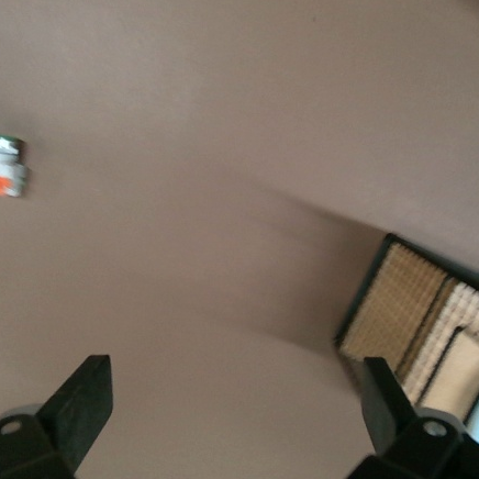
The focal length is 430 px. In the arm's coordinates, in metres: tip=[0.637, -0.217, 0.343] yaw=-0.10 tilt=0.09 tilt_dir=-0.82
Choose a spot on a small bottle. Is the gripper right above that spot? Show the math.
Small bottle: at (0, 166)
Where the gripper would land: (236, 230)
Error right in the picture ≈ -0.250 m
Error up in the picture ≈ 0.082 m
Picture right, in the arm's axes = (cos(yaw), sin(yaw)) = (cos(-0.10), sin(-0.10)) = (0.995, -0.100)
Picture up, in the arm's axes = (-sin(yaw), cos(yaw)) = (0.100, 0.995)
Move = error right · picture right + error up · picture up = -0.250 · (0.995, -0.100) + 0.082 · (0.100, 0.995) = (-0.241, 0.107) m
Goal = tip + move = (0.637, -0.217) + (-0.241, 0.107) = (0.396, -0.110) m
Distance to move = √((-0.241)² + 0.107²) = 0.264 m
Lined up (within 0.02 m)? 0.264 ≥ 0.02, so no
